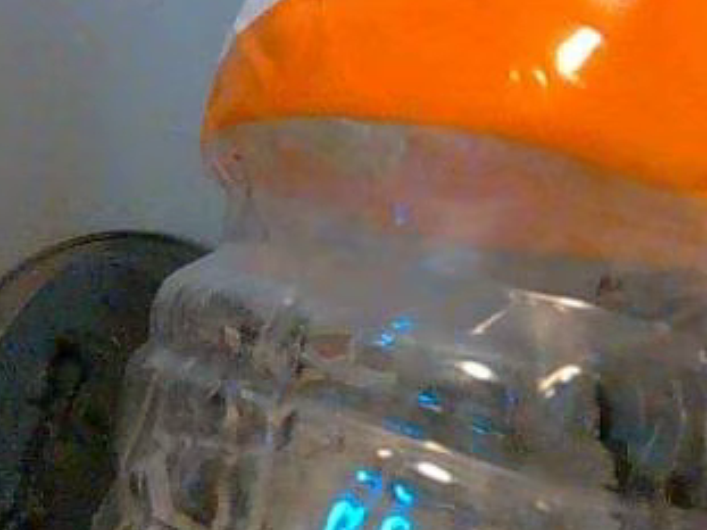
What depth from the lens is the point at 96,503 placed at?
7.0cm

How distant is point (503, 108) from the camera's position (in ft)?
0.199

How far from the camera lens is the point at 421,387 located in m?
0.068

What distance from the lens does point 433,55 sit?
0.209 feet

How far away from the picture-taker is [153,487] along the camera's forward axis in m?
0.072

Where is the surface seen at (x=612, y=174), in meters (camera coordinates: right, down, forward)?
(0.017, -0.006, 0.062)

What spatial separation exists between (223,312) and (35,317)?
1.8 cm

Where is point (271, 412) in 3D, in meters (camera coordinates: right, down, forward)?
(-0.006, 0.011, 0.071)

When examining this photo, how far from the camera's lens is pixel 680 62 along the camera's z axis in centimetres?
6.3

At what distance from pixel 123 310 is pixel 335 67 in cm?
3.0

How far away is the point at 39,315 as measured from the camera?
0.262 feet

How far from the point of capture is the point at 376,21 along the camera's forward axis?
66 millimetres

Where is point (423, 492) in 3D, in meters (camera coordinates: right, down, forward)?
(0.005, 0.016, 0.068)

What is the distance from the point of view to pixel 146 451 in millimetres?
73
